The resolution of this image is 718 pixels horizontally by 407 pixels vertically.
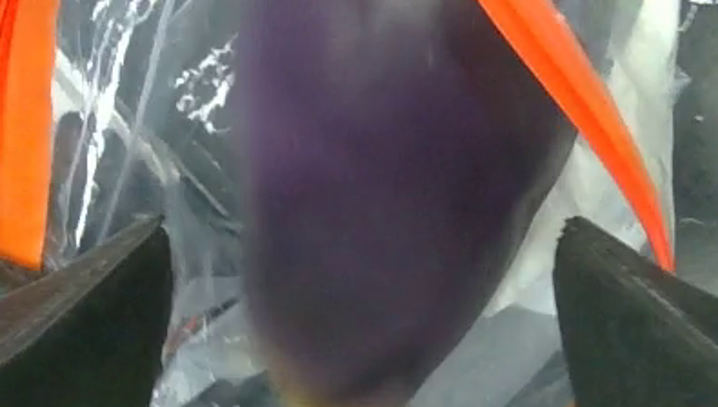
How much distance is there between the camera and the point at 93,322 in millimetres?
108

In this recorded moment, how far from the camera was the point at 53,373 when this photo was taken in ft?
0.31

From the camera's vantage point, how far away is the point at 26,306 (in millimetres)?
101

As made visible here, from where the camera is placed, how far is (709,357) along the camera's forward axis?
84mm

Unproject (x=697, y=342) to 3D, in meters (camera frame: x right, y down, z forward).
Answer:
(0.037, 0.015, 0.088)

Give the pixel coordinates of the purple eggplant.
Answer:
[382,144]

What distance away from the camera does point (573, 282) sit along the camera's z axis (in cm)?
13.5

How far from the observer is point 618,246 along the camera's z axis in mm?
126

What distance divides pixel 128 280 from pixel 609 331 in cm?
7.3

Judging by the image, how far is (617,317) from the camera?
0.11 metres

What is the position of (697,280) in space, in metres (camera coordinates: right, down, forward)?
(0.133, 0.030, 0.312)

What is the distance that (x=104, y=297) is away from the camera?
0.11m
